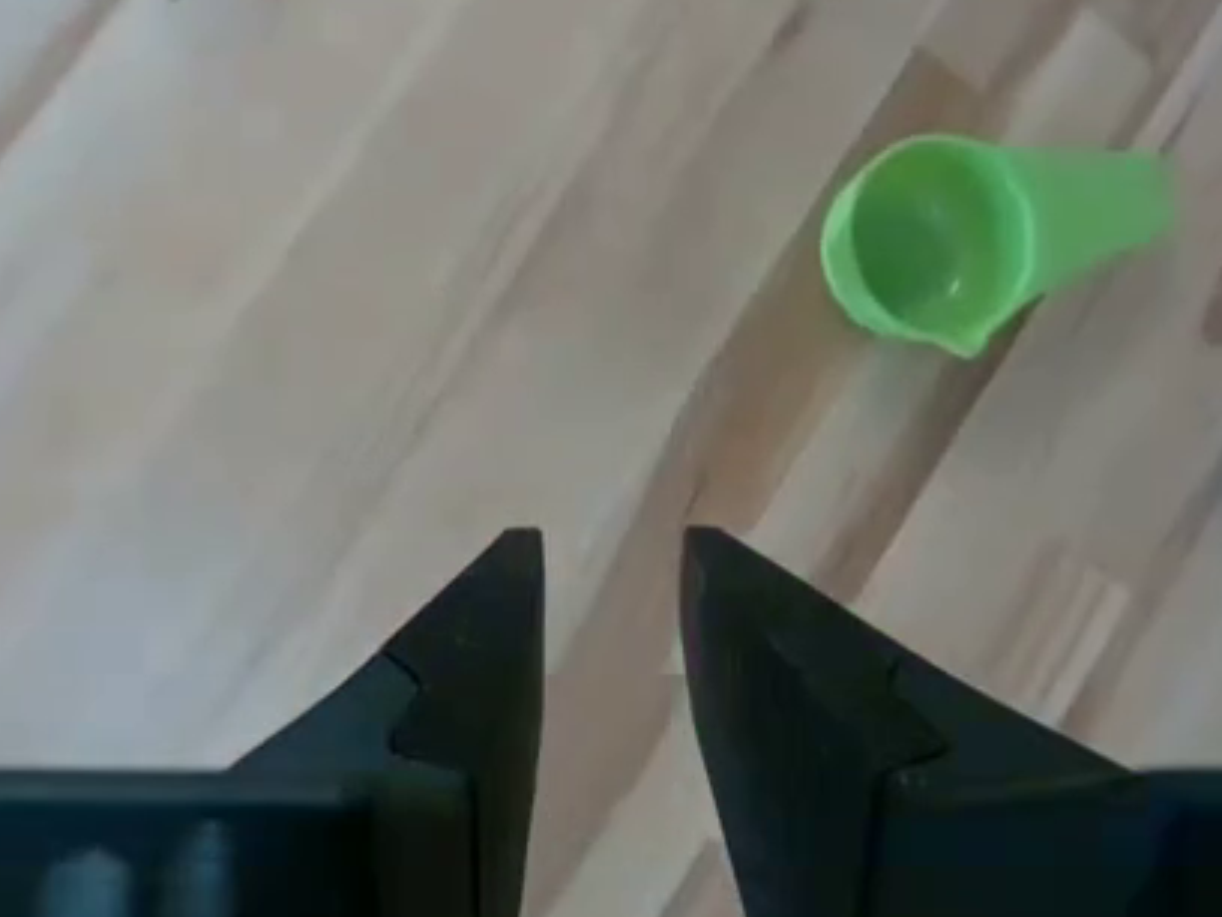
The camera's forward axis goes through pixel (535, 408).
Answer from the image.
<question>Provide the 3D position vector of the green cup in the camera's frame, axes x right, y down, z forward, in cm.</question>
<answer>[14.5, -6.1, 32.0]</answer>
